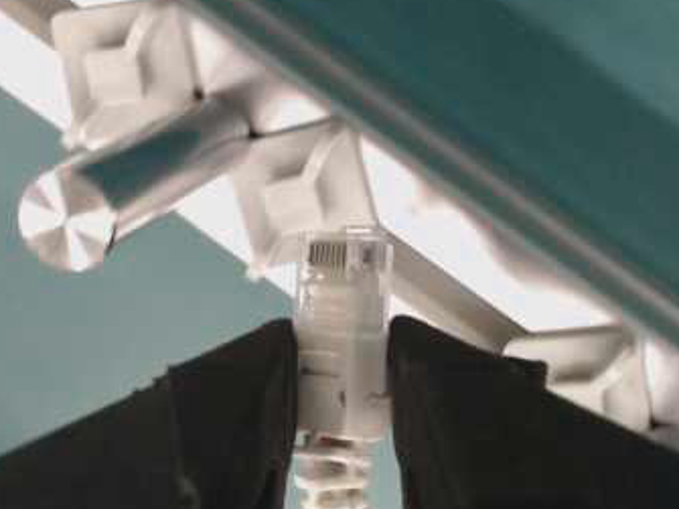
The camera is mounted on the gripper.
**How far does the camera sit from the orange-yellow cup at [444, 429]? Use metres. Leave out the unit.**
not visible

**At which pixel can you see a diamond-shaped pin, and how far away, in metres?**
[313, 185], 0.190 metres

**Looking at this photo, would you say the point at [126, 337] is nearer to the camera than the point at [602, 345]? Yes or no?**
no

**round post visible? Yes or no?**
yes

